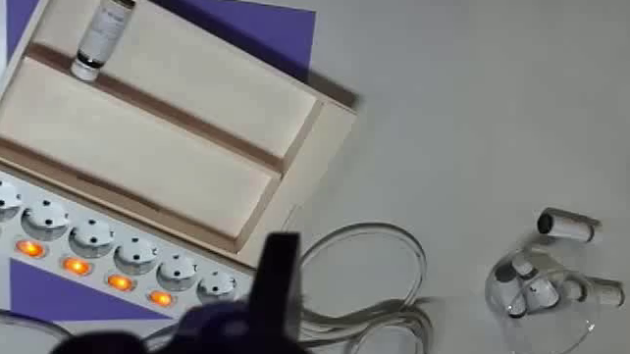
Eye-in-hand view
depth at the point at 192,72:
65.7 centimetres.
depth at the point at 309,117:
69.6 centimetres.
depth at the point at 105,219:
65.3 centimetres.
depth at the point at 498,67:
72.6 centimetres.
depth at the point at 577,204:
81.3 centimetres.
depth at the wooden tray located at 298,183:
70.9 centimetres.
